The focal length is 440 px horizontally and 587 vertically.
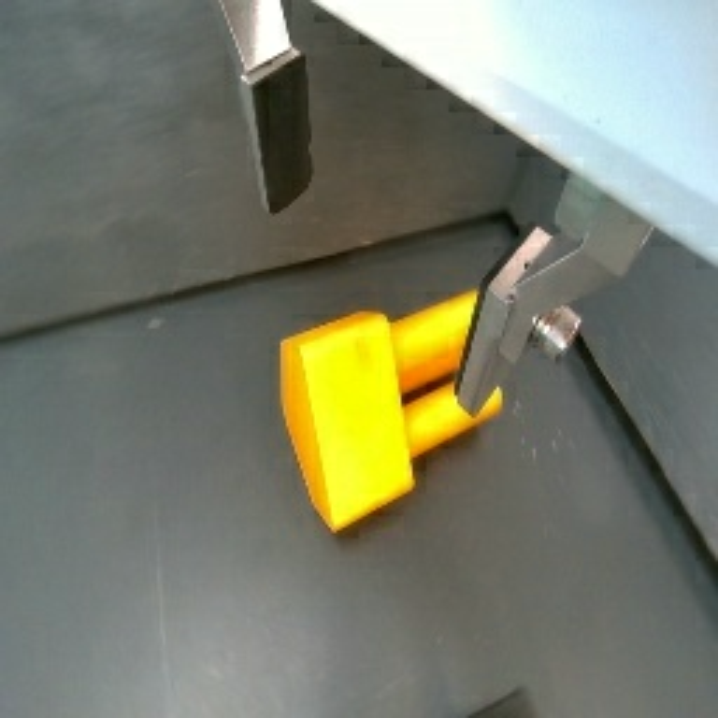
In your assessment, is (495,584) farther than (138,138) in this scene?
No

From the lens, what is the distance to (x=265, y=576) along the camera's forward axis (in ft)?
0.664

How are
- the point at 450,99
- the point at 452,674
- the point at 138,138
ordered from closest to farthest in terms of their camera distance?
1. the point at 452,674
2. the point at 138,138
3. the point at 450,99

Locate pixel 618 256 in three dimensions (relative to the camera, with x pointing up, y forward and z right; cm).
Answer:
(1.5, 8.7, 5.4)

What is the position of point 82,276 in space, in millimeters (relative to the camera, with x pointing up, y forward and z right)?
(36, 253, -156)

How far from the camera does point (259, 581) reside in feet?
0.660

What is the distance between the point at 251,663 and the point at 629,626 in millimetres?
171

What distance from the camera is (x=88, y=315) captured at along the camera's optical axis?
0.260 meters

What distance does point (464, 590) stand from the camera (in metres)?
0.203

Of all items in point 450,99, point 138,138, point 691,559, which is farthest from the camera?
point 450,99

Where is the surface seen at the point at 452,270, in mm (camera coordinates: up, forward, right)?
(45, 295, 69)

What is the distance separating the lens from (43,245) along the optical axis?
0.246 meters

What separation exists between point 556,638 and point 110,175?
0.293 metres

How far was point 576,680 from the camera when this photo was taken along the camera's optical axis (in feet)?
0.617

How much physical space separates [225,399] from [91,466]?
0.234ft

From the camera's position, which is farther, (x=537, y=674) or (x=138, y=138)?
(x=138, y=138)

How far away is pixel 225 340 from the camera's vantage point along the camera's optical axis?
0.859 ft

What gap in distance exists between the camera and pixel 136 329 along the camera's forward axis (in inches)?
10.33

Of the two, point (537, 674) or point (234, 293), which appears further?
point (234, 293)

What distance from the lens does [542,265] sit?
0.325ft

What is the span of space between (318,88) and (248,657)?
0.773 ft

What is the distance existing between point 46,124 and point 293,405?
182mm

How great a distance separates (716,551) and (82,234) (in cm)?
35.0
